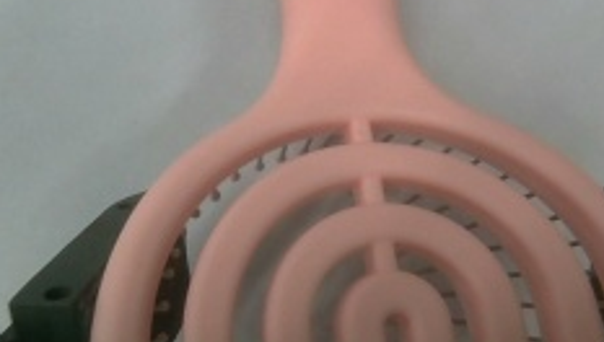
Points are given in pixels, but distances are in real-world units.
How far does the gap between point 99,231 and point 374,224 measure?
0.130 ft

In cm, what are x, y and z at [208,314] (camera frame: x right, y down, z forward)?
(-1.1, 1.7, 6.9)

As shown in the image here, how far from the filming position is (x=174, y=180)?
77mm

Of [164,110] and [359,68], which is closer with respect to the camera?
[359,68]

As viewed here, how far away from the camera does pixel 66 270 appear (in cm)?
7.4

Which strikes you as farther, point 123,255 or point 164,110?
point 164,110

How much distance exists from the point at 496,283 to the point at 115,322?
47mm

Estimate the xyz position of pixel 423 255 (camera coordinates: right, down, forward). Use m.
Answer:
(0.016, 0.011, 0.073)

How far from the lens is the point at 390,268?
0.07m

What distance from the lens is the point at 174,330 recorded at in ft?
0.25

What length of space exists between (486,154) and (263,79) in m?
0.06

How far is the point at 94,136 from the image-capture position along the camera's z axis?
123 mm

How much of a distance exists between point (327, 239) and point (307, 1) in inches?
1.56

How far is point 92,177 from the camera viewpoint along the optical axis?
0.402ft

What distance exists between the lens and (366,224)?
2.89 inches

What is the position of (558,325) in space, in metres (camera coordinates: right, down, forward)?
(0.032, 0.019, 0.067)

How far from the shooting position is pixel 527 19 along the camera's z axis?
0.398 ft

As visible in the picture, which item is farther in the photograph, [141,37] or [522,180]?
[141,37]

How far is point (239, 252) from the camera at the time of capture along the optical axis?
0.07 meters

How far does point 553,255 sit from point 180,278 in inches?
1.94

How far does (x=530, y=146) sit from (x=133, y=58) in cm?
8.6
